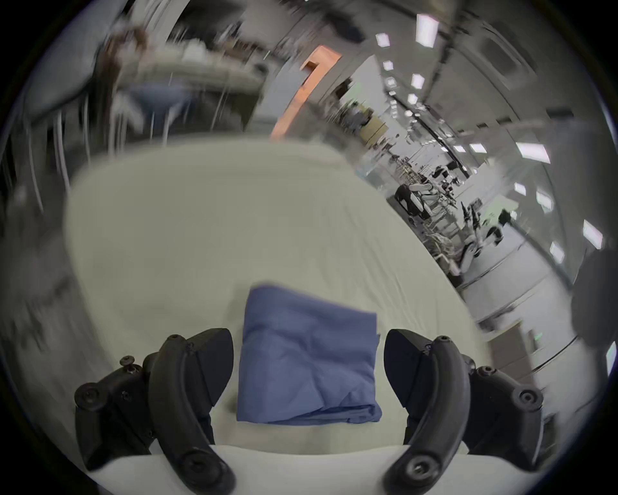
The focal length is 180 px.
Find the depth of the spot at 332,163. 958 mm
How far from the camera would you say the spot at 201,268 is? 247 mm
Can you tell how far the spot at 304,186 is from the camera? 558 mm
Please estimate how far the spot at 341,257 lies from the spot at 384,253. 228 mm
